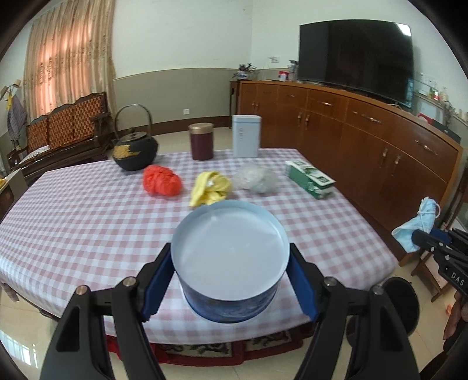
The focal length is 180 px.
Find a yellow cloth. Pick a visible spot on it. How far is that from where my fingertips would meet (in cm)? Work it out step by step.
Where the fingertips would meet: at (228, 246), depth ≈ 13.1 cm
Yellow cloth: at (212, 188), depth ≈ 32.8 cm
Forward = object depth - fingertip depth = 32.8 - 13.1 = 19.7 cm
Right of the fingertips ≈ -3.1 cm
Down from the fingertips ≈ -5.6 cm
Distance = sqrt(forward^2 + right^2 + down^2) = sqrt(19.7^2 + (-3.1)^2 + (-5.6)^2) = 20.7 cm
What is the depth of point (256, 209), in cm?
11.7
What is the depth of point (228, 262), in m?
0.094
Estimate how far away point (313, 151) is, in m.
1.225
